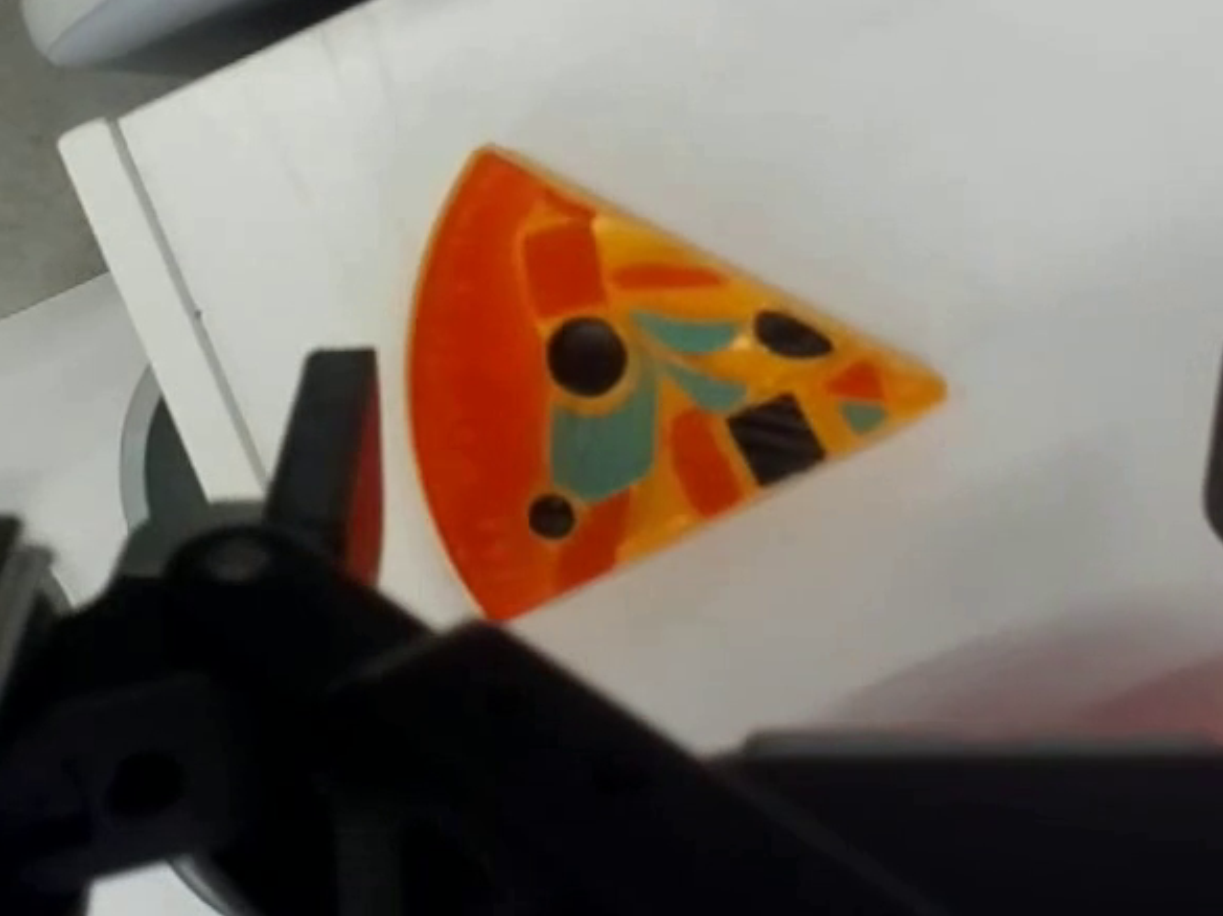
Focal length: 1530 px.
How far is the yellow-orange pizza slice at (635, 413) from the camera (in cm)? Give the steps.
True span ≈ 5.5 cm
Endpoints: (538, 602), (714, 260)
Apparent span = √((714 - 538)² + (602 - 260)²) = 385 px
Depth = focal length × true span / apparent span = 1530 × 5.5 / 385 = 21.9 cm
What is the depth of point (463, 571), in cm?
22.2
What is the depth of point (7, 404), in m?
0.648
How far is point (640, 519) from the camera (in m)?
0.216
